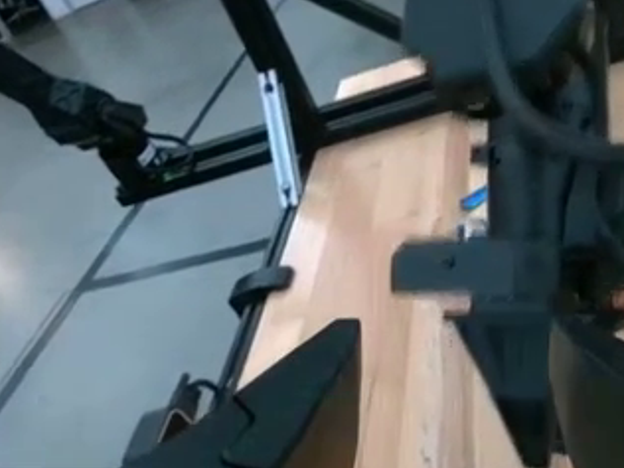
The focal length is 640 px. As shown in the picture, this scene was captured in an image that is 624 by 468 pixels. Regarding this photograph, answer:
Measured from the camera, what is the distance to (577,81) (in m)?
0.251

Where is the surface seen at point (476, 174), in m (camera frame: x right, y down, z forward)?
(0.155, -0.055, 0.583)

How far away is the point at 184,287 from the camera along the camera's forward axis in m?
2.377

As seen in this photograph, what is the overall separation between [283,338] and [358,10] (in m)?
0.347

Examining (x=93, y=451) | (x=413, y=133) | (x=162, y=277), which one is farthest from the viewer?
(x=162, y=277)

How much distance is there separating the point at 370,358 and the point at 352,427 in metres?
0.374

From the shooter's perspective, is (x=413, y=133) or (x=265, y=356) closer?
(x=265, y=356)

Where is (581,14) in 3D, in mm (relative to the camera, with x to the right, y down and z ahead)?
(89, -73, 202)

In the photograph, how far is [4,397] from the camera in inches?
90.42

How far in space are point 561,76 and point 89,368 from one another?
221.5 cm

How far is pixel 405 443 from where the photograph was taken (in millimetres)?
389

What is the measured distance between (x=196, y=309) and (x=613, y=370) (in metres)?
2.198

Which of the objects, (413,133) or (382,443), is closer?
(382,443)

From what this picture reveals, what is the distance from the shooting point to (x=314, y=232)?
0.626 metres

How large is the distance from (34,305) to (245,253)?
3.248 ft

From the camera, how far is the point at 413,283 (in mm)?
230

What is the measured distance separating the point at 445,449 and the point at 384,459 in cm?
3.9

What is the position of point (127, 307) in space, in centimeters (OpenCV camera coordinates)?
(-66.2, 26.7, 243.2)

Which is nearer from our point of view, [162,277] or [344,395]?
[344,395]

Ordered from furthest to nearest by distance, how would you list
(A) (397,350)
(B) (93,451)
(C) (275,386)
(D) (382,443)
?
(B) (93,451)
(A) (397,350)
(D) (382,443)
(C) (275,386)

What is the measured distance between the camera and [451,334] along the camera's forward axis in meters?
0.441

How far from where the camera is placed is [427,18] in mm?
222

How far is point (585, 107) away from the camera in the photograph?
10.15 inches
